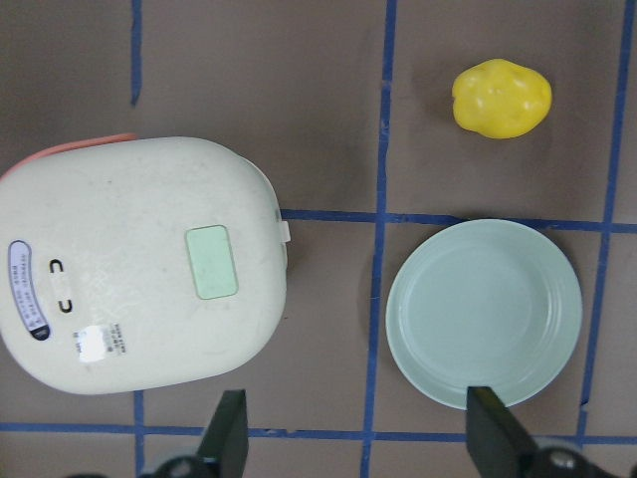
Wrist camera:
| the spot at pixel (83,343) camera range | 29 centimeters. |
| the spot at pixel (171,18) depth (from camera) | 44 centimeters. |
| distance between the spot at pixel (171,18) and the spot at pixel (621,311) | 55 centimeters. |
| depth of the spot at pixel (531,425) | 51 centimeters. |
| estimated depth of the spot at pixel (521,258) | 47 centimeters. |
